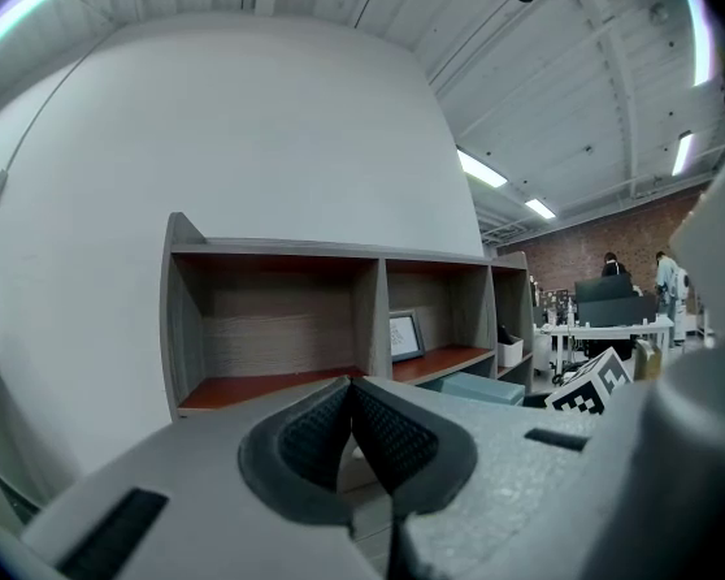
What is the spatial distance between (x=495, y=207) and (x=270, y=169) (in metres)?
4.180

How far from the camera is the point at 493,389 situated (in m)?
0.273

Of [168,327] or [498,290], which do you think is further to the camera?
[498,290]

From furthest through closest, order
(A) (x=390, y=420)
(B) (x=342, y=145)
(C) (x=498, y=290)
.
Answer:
(C) (x=498, y=290) → (B) (x=342, y=145) → (A) (x=390, y=420)

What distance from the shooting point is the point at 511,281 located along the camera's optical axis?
590mm

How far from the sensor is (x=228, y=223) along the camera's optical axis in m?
0.331

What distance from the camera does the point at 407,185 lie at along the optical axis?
0.544m

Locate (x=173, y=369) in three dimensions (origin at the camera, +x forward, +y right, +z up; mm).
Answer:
(175, -236, -105)

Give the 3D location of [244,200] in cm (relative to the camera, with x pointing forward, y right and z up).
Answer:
(34.8, -24.6, 18.9)

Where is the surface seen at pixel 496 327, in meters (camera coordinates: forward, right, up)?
(0.445, 0.339, -0.094)

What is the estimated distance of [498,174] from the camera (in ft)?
5.592

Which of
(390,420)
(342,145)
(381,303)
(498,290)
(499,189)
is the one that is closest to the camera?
(390,420)

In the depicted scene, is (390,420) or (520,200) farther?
(520,200)

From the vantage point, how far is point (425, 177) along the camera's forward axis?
0.586 m

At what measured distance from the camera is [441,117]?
717 millimetres

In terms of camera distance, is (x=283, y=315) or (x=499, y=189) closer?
(x=283, y=315)

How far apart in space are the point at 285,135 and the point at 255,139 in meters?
0.077

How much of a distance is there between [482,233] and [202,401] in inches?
201.27

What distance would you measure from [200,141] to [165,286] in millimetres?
400

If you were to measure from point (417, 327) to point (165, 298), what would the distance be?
0.481 metres

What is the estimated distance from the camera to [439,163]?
635mm

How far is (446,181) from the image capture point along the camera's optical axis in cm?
63.3

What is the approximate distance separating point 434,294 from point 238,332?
47.8 cm
